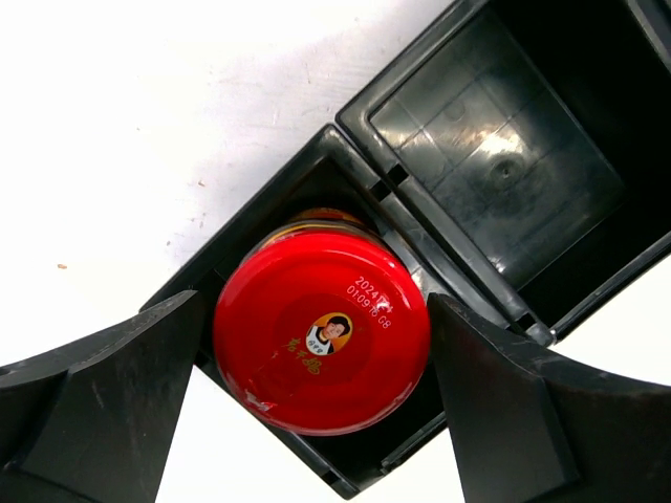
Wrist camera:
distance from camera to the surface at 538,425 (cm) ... 7.0
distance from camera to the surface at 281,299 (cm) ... 11.9
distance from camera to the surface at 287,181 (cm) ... 17.1
